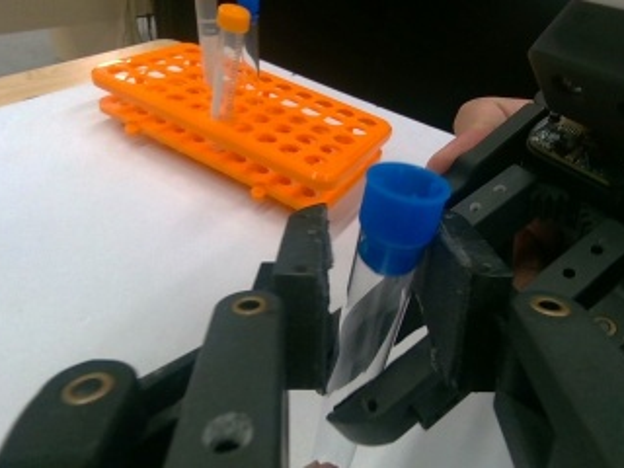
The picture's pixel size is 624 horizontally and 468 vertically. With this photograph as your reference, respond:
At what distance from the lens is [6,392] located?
0.205 metres

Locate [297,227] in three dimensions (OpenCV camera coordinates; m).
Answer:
(-0.003, -0.002, 0.096)

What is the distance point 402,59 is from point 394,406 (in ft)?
3.524

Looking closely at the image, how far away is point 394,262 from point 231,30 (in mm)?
246

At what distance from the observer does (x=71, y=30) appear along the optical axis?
1.572 meters

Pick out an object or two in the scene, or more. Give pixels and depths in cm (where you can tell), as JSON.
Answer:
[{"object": "glass", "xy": [369, 314]}, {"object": "blue cap", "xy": [402, 207], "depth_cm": 8.2}]

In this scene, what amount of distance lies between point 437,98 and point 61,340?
39.32 inches

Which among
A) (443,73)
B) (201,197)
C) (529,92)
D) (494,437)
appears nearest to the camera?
(494,437)

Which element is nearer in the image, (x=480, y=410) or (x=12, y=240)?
(x=480, y=410)

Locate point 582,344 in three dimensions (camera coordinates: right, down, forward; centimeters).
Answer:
(4.0, 1.6, 6.1)

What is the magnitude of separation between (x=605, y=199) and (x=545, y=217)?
2.3 centimetres

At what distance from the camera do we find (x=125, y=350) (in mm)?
230

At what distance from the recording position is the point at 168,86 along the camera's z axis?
14.29 inches

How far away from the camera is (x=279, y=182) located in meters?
0.331

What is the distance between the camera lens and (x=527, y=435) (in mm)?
67

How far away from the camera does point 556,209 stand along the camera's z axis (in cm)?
13.1

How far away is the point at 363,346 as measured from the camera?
11.1 cm

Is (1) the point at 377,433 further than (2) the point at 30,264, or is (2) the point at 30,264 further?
(2) the point at 30,264
